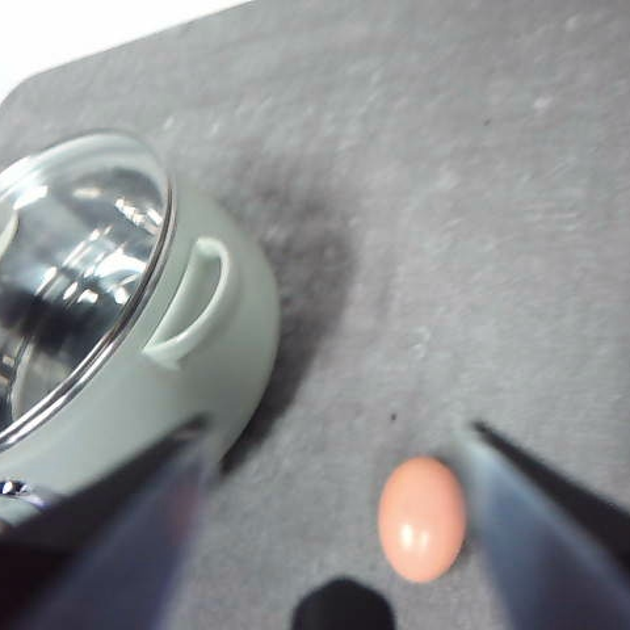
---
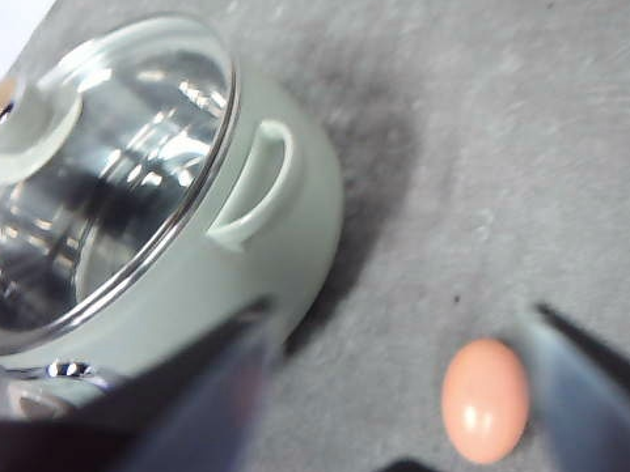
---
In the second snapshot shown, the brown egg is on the right.
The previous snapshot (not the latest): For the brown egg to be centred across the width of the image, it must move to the left.
